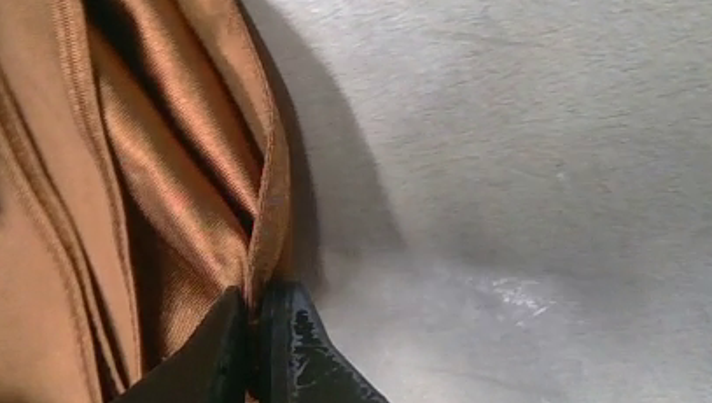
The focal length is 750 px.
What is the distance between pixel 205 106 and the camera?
0.495 feet

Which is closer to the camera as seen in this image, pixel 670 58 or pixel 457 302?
pixel 670 58

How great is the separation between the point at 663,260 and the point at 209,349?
8.0 centimetres

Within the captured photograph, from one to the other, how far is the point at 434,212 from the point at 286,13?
0.048 meters

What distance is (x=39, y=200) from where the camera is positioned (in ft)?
0.602

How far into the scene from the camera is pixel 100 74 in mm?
153

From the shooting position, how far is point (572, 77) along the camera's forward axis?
127 millimetres

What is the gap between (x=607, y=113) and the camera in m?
0.127

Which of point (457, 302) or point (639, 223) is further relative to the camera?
point (457, 302)

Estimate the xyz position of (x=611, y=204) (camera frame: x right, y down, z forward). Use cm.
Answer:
(4.4, 0.0, 13.3)

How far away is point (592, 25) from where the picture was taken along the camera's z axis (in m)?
0.122

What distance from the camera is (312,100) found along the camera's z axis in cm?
14.9

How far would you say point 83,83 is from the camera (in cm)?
15.5

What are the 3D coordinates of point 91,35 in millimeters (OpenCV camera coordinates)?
(-55, -34, 152)

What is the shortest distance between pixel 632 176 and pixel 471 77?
1.25 inches

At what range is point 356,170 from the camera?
0.497 feet

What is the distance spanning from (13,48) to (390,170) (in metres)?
0.092

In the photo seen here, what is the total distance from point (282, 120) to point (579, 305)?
0.068 meters

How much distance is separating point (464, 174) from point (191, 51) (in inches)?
2.35

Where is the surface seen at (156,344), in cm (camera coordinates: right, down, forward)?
(-5.0, 3.5, 18.6)
